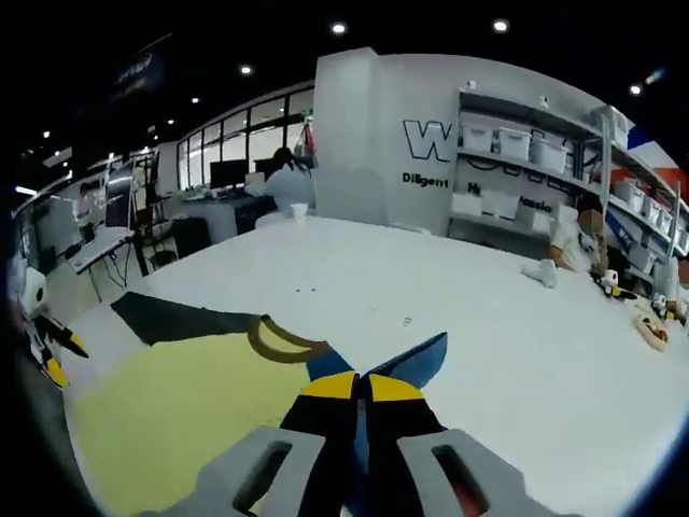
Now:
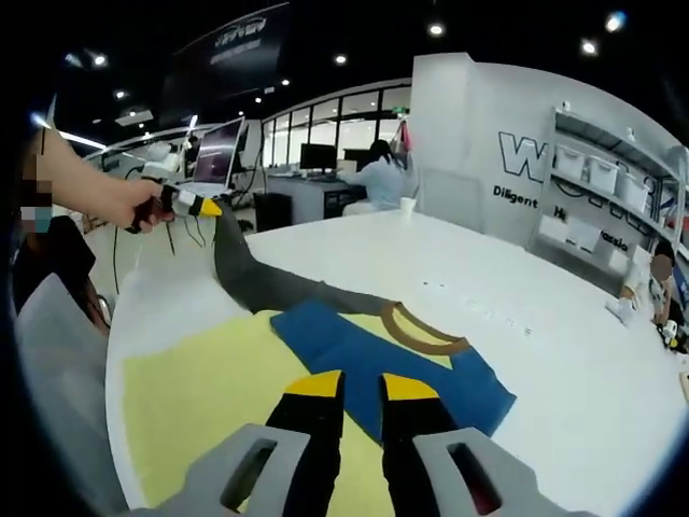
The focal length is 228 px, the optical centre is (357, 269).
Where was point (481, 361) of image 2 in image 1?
[341, 362]
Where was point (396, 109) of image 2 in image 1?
[304, 112]
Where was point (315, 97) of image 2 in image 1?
[225, 111]
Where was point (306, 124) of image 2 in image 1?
[218, 140]
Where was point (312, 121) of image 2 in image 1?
[224, 136]
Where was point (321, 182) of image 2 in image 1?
[230, 200]
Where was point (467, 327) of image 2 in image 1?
[337, 329]
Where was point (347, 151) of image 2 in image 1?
[257, 162]
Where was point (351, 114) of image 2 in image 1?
[261, 123]
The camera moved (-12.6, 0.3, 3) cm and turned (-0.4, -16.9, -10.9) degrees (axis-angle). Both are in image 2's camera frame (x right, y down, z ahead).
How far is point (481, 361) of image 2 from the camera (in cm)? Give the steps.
Match in image 1: (341, 362)
Lens distortion: too large to triangulate
Depth ≈ 25.6 cm
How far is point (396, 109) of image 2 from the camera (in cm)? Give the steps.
Match in image 1: (304, 112)
Lens distortion: too large to triangulate
Depth ≈ 300.4 cm
